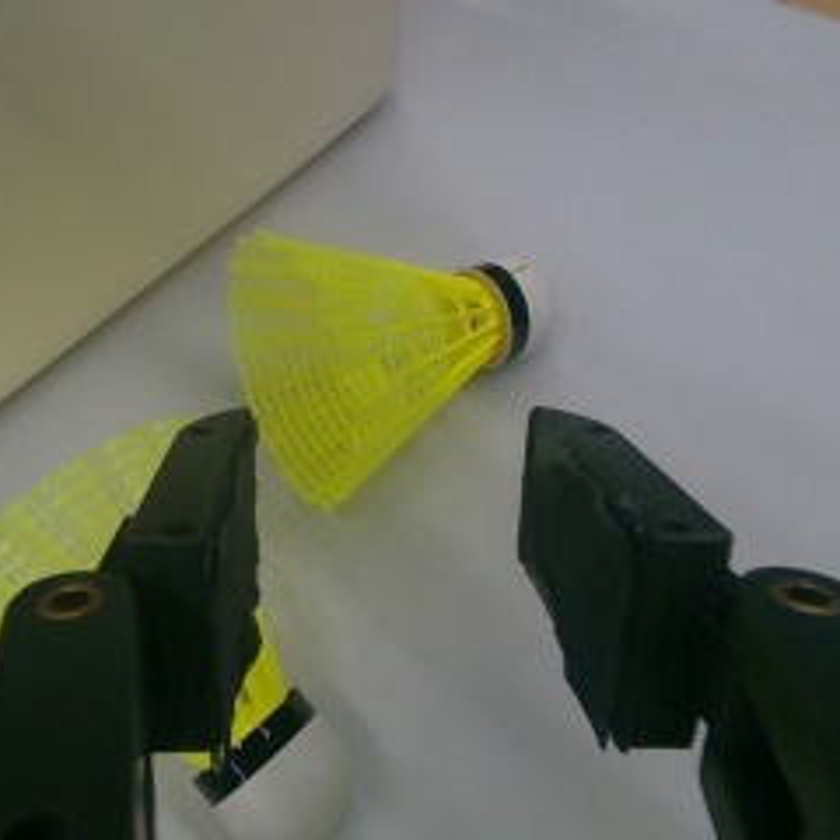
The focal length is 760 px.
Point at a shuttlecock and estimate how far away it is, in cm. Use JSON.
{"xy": [369, 330], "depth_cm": 17.9}
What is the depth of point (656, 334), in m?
0.207
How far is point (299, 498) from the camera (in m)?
0.192
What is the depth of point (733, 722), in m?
0.068
